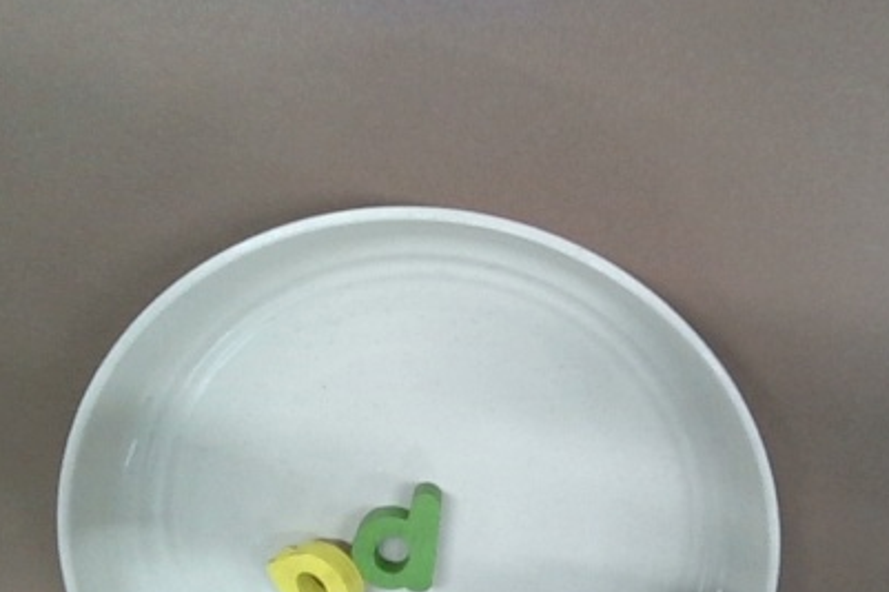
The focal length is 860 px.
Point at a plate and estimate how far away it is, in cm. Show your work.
Pixel: (366, 353)
Endpoints: (57, 514), (773, 487)
Span in the image = sqrt((773 - 57)^2 + (514 - 487)^2) = 717 px
Real span ≈ 19.4 cm
Distance = focal length * real span / span in the image = 860 * 19.4 / 717 = 23.3 cm
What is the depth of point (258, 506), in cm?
25.3
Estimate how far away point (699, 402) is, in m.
0.23
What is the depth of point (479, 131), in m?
0.23
